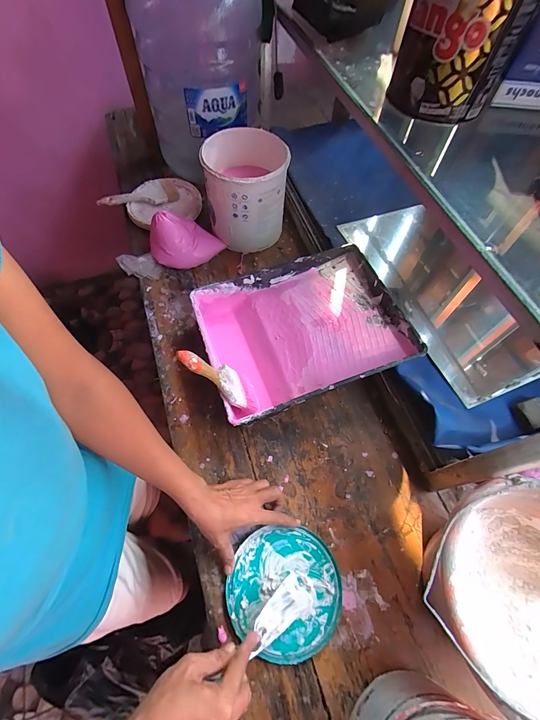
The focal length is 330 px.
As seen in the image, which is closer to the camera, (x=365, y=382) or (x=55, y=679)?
(x=365, y=382)

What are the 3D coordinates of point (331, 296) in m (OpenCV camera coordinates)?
(0.124, -0.127, 0.657)

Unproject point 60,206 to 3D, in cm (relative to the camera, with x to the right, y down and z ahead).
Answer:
(-82.4, -60.1, 128.7)

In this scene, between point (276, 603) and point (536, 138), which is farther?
point (536, 138)

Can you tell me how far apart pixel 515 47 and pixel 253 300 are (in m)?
0.513

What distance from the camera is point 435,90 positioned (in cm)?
45.8

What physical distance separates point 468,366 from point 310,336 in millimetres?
702

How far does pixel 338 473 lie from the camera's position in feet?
1.814

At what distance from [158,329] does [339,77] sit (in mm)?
549

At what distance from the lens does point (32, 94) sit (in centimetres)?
104.8

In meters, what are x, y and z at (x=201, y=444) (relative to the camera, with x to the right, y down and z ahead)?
(-0.117, 0.146, 0.566)

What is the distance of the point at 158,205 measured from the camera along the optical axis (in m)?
0.828

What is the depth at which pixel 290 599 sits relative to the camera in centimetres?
44.0

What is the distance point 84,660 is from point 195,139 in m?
1.233

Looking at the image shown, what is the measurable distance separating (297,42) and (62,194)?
103.9cm

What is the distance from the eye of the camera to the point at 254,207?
0.680 meters

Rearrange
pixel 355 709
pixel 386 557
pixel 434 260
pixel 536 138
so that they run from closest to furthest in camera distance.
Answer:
pixel 355 709 < pixel 386 557 < pixel 536 138 < pixel 434 260

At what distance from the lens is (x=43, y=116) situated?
42.96 inches

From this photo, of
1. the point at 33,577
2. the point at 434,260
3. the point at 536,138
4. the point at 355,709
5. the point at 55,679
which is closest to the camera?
the point at 33,577

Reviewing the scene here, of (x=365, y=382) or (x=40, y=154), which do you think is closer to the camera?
(x=365, y=382)

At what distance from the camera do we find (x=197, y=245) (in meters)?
0.762

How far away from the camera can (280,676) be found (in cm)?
42.6

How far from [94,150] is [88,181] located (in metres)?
0.120
